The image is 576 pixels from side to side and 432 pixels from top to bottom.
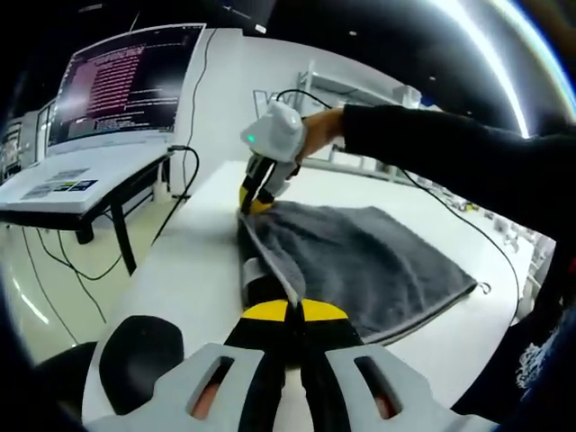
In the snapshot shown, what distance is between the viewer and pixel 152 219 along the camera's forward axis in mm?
1731

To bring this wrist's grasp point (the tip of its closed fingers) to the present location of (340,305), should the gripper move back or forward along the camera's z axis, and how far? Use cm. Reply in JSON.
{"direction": "forward", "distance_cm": 3.1}

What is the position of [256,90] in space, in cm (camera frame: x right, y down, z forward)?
(-49.5, -173.6, 221.8)

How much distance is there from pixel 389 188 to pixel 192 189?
8.299ft

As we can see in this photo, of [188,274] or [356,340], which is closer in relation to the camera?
[356,340]

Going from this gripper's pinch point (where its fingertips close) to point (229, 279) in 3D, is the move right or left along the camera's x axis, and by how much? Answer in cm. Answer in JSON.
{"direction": "left", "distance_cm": 6.4}

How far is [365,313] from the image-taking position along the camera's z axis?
5.81 inches

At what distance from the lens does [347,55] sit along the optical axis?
2.154 metres

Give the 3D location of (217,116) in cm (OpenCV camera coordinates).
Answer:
(-101.5, -134.9, 222.3)

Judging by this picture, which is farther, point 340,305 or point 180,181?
point 180,181

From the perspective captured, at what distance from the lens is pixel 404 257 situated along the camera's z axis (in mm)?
245

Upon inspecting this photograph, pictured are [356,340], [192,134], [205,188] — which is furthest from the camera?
[192,134]

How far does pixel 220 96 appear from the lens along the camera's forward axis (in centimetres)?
211.6

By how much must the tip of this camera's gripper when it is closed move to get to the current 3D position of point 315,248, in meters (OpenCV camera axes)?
(0.033, -0.007, 0.119)

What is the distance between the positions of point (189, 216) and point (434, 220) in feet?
2.383

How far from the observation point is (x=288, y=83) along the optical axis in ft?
7.458

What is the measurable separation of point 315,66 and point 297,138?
295.2 cm

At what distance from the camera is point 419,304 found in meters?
0.156

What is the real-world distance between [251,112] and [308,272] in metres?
2.673

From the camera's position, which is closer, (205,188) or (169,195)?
(205,188)

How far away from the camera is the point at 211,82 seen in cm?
197.4

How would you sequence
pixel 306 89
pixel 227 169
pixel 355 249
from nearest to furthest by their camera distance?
1. pixel 355 249
2. pixel 227 169
3. pixel 306 89

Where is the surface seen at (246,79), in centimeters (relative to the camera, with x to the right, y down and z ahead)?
(-63.0, -188.0, 210.9)

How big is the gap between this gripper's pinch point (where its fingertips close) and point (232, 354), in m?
0.070

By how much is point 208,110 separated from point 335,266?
271.5 centimetres

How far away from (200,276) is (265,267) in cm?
7.9

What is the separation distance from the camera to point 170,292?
149mm
